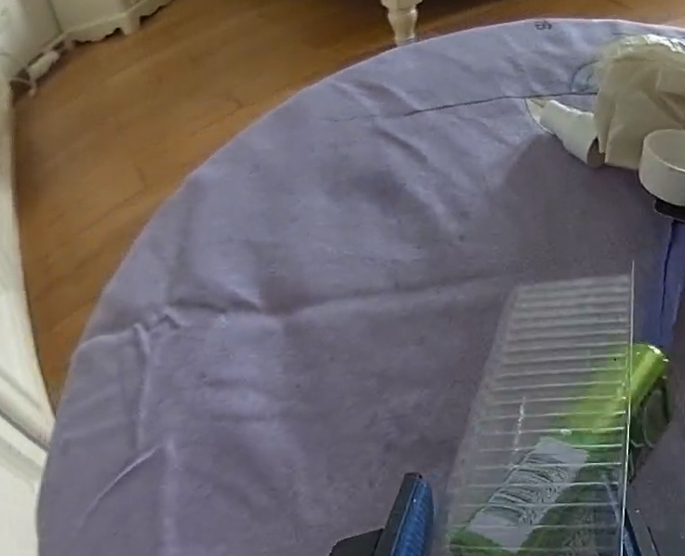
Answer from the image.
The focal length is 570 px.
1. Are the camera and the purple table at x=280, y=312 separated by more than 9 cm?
yes
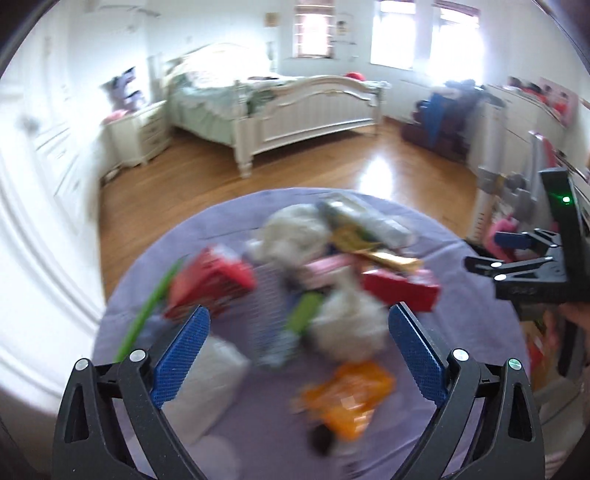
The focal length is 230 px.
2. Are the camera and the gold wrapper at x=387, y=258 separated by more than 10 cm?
yes
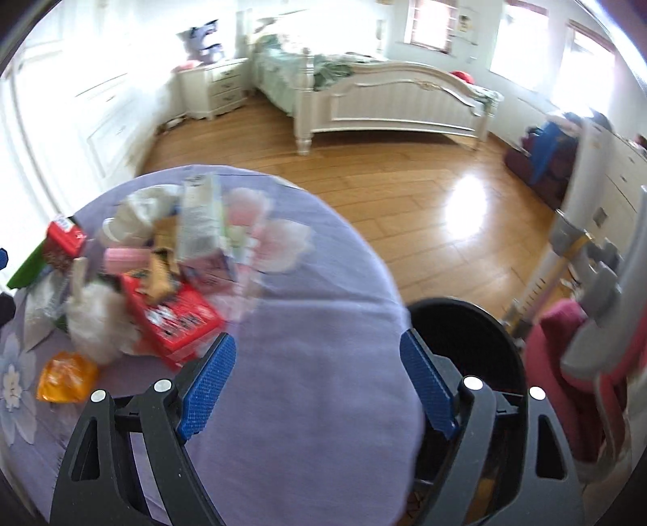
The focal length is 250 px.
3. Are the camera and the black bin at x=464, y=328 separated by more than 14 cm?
yes
